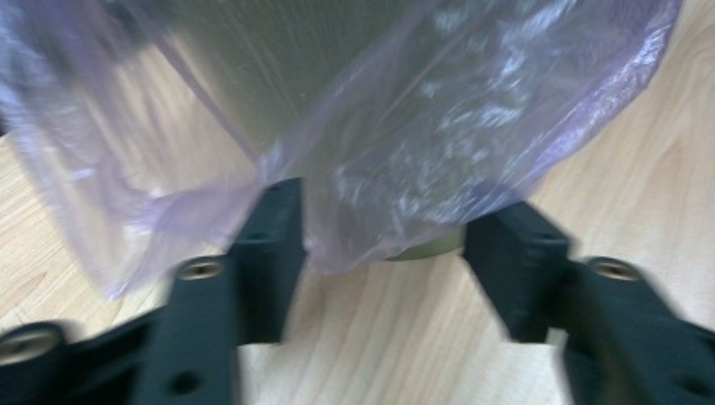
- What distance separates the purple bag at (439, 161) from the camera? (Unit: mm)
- About 91mm from the camera.
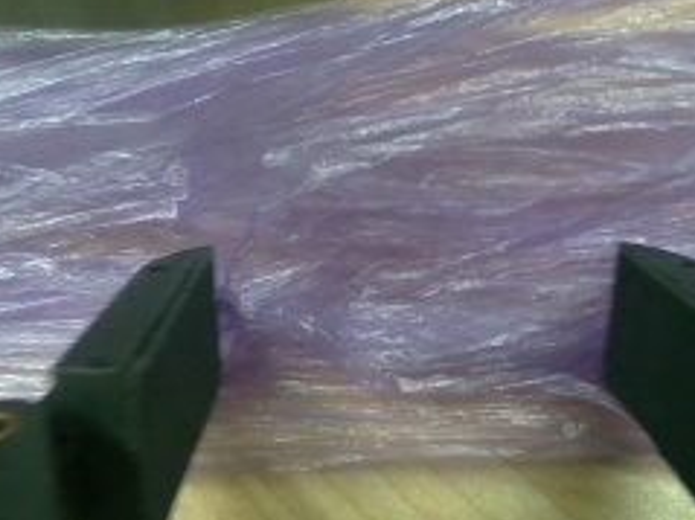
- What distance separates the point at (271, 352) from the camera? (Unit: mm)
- About 96mm from the camera.
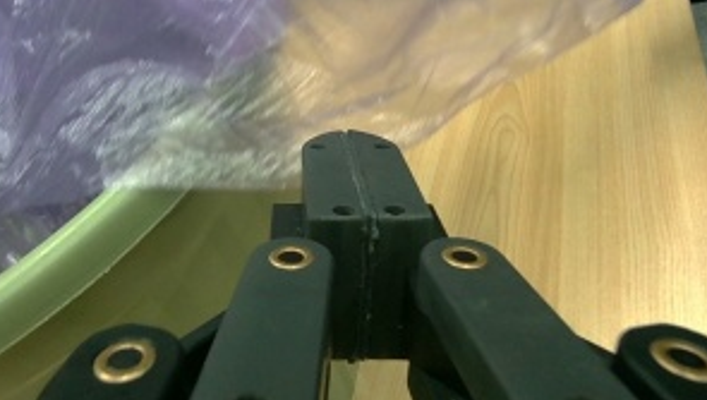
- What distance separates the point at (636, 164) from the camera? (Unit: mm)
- About 314mm from the camera.
